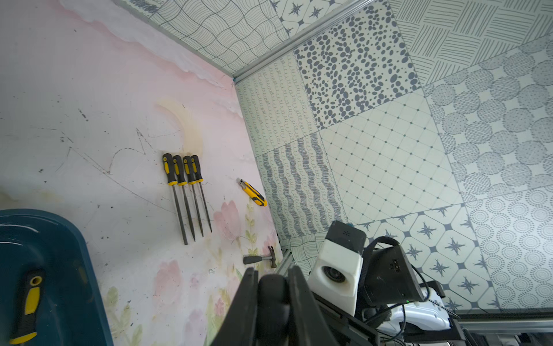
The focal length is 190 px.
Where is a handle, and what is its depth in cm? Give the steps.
Pixel: (168, 159)
Edge pixels: (166, 153), (172, 185)
Apparent size = √((172 - 166)² + (185 - 153)²) = 33 px
Real size ≈ 6.3 cm
Distance from the camera = focal length × real size / apparent size = 190 × 6.3 / 33 = 36.3 cm
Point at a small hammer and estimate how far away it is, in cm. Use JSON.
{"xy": [248, 260], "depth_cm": 54.9}
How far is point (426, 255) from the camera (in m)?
0.63
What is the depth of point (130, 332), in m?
0.28
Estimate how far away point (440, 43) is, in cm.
58.9
